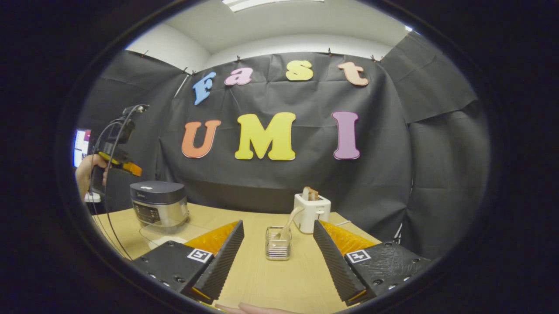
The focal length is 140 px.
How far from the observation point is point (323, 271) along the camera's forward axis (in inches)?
10.51

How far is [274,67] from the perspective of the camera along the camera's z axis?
2.578ft

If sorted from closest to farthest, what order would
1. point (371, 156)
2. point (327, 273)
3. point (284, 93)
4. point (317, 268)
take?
point (327, 273) < point (317, 268) < point (371, 156) < point (284, 93)

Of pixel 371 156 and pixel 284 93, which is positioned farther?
pixel 284 93

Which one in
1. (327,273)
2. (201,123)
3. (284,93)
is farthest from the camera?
(201,123)

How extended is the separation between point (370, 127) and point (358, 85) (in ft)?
1.145

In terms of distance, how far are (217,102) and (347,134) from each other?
2.895 ft

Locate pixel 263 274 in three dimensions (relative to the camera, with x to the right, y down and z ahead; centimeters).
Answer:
(-3.5, 29.5, 26.3)

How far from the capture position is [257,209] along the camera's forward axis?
78.9 centimetres

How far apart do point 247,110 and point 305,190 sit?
63.3 centimetres

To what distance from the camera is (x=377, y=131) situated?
64.7cm

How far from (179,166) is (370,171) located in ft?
3.931

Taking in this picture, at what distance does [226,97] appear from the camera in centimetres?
84.5

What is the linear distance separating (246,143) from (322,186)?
1.643 ft

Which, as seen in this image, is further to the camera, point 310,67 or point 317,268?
point 310,67

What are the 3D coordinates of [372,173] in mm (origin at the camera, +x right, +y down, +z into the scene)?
(527, 21, 669)

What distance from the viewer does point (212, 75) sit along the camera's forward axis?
88.2cm

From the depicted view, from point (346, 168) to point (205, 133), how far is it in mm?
904

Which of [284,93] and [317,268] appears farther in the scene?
[284,93]

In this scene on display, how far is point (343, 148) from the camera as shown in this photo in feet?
2.249

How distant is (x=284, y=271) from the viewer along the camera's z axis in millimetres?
278

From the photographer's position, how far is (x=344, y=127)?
0.681m

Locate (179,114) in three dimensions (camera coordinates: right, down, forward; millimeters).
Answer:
(-785, -505, 876)
